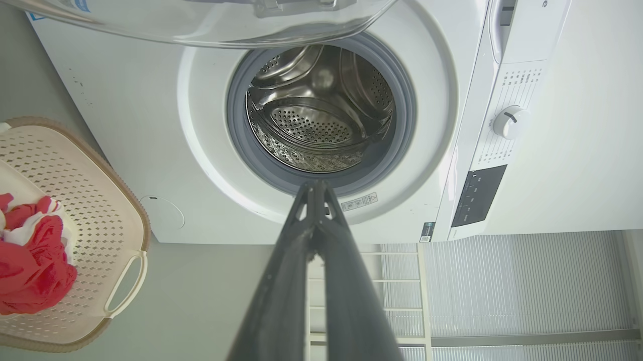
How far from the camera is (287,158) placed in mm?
582

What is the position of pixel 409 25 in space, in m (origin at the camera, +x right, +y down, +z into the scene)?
(0.136, -0.224, 0.368)

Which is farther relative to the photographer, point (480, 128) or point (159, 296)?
point (159, 296)

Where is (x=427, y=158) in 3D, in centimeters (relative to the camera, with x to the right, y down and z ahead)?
(21.0, -2.9, 48.1)

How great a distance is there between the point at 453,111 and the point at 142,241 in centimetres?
61.2

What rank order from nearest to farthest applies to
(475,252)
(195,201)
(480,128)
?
(480,128) → (195,201) → (475,252)

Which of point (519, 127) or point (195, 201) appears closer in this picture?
point (519, 127)

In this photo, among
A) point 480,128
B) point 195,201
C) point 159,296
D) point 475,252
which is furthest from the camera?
point 475,252

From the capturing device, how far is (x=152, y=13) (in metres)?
0.357

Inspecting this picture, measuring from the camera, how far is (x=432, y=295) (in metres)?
2.025

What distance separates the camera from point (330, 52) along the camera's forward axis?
733mm

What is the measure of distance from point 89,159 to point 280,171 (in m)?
0.326

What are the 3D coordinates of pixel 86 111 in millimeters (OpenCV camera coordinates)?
(-444, -119, 453)

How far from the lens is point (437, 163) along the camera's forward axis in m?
0.477

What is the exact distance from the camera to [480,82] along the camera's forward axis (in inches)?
15.61

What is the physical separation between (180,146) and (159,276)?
1.465 feet

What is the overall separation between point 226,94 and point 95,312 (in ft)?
1.366

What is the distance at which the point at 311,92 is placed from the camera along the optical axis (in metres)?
0.804

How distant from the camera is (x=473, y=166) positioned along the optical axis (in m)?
0.488

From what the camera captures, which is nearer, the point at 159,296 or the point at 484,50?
the point at 484,50

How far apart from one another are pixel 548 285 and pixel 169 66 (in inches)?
110.13

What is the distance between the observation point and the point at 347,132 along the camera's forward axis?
86.5cm

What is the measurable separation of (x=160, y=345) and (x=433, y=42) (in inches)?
38.84
